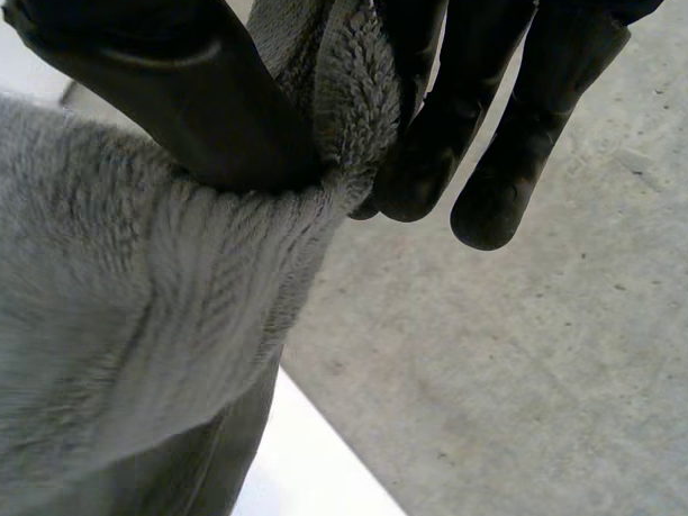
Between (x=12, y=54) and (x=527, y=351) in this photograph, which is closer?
(x=527, y=351)

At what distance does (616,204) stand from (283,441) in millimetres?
538

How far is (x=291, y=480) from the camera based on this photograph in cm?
56.2

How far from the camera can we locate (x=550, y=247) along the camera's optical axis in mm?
588

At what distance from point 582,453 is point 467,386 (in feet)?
0.548

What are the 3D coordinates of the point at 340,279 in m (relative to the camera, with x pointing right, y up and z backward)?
(-0.006, -0.033, -0.701)

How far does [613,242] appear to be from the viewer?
0.561 metres

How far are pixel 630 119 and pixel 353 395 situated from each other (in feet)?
1.778

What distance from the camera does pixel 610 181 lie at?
1.834 ft

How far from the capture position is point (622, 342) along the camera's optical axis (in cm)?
56.2

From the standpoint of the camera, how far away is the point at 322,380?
716 millimetres

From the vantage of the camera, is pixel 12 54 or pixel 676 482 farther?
pixel 12 54

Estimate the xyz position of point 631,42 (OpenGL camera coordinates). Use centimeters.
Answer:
(36.3, 27.3, -54.7)

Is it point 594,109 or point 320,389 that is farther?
point 320,389

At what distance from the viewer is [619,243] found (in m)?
0.558

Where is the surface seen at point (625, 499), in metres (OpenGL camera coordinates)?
(0.362, -0.311, -0.566)

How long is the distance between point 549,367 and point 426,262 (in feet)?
0.710

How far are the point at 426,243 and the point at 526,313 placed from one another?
0.548 feet

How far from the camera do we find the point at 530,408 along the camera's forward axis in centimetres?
60.4

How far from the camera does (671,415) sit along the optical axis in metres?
0.545

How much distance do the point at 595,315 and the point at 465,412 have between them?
0.723ft
